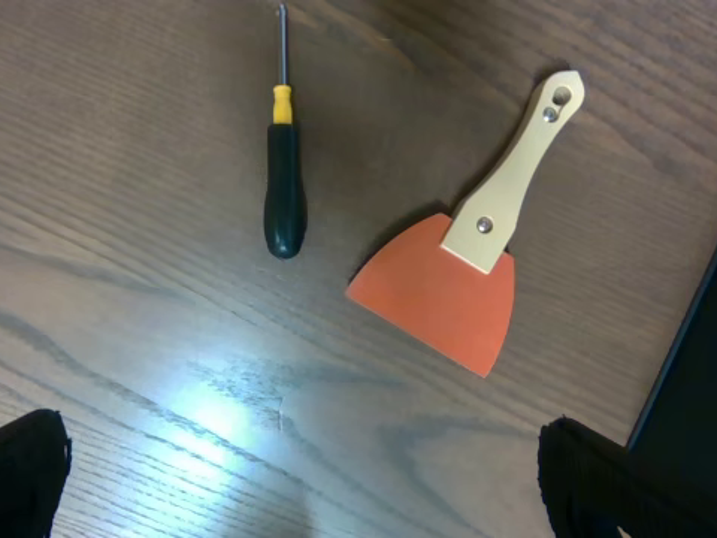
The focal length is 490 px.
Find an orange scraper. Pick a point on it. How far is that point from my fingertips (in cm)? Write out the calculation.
Where the fingertips would meet: at (302, 441), depth ≈ 9.5 cm
Orange scraper: at (433, 283), depth ≈ 28.2 cm
Forward = object depth − fingertip depth = 28.2 − 9.5 = 18.7 cm
Right of the fingertips ≈ 7.5 cm
Down from the fingertips ≈ -2.6 cm
Distance = √(forward² + right² + down²) = √(18.7² + 7.5² + (-2.6)²) = 20.3 cm
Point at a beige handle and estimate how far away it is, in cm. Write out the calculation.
Position in the image: (477, 238)
Opposite edges: (464, 260), (567, 71)
Size in pixels = √((567 − 464)² + (260 − 71)²) = 215 px
True size ≈ 12.5 cm
Depth = focal length × true size ÷ size in pixels = 490 × 12.5 ÷ 215 = 28.5 cm
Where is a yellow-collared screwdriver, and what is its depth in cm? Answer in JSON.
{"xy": [284, 206], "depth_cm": 27.4}
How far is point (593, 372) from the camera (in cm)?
30.1
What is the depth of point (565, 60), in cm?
29.4
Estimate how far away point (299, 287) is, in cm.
29.5
